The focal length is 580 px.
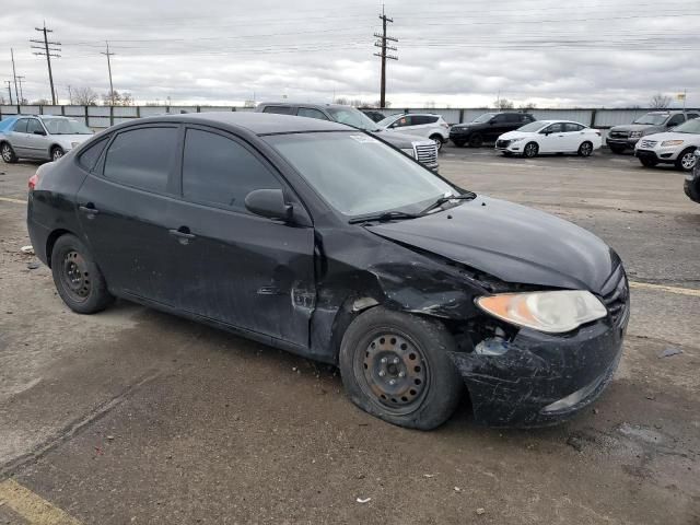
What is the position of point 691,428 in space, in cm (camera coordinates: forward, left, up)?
(310, -184, -89)

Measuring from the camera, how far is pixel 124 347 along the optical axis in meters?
4.11

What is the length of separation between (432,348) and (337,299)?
0.63m

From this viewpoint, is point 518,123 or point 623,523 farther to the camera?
point 518,123

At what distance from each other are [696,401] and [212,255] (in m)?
3.01

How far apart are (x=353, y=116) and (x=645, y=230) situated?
7.67m

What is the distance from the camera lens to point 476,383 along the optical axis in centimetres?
276

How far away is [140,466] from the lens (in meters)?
2.77

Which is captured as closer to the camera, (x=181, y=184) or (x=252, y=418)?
(x=252, y=418)

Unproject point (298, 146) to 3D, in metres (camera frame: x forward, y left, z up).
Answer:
(3.70, 0.33, 0.75)

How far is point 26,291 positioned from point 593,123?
31.6 metres

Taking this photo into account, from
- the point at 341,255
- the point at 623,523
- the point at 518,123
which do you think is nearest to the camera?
the point at 623,523

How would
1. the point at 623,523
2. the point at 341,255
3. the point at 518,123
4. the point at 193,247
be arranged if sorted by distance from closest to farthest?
the point at 623,523, the point at 341,255, the point at 193,247, the point at 518,123

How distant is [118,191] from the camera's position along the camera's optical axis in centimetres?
414

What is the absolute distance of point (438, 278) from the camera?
9.25 feet

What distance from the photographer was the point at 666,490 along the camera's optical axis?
2.61 meters

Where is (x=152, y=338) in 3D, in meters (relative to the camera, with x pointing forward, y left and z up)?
(4.27, 1.46, -0.56)

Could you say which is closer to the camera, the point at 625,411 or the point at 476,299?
the point at 476,299

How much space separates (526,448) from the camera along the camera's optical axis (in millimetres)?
2941

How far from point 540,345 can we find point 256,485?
4.77ft

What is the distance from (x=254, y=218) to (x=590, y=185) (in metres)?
12.1

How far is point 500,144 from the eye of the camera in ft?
77.1

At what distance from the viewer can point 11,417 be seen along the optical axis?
126 inches
